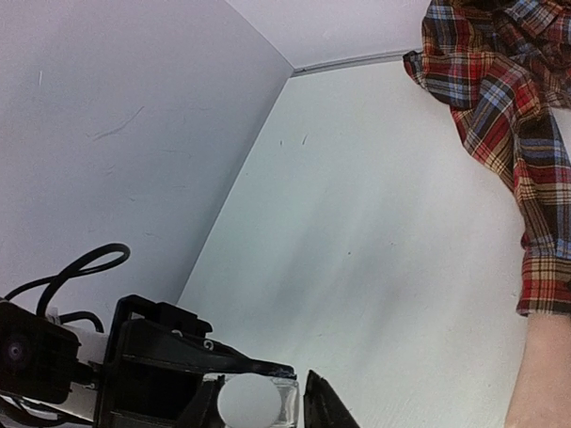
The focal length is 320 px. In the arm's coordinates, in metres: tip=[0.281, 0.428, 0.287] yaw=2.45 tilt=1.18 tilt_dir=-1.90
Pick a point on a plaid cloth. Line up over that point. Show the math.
Plaid cloth: at (496, 60)
Where the gripper would land: (446, 387)
Offset right in the image ≈ 0.193 m
Offset up in the image ≈ 0.318 m
Image right, in the arm's axes = (cos(yaw), sin(yaw)) = (cos(2.45), sin(2.45)) = (-0.770, 0.638)
Image up, in the arm's axes = (-sin(yaw), cos(yaw)) = (-0.638, -0.770)
Move = offset right × image right + offset up × image up = 0.193 × (-0.770, 0.638) + 0.318 × (-0.638, -0.770) = (-0.351, -0.122) m
Goal = tip + move = (0.281, 0.428) + (-0.351, -0.122) = (-0.070, 0.306) m
Distance to move = √((-0.351)² + (-0.122)²) = 0.372 m
Already lined up (within 0.02 m)? 0.372 ≥ 0.02, so no
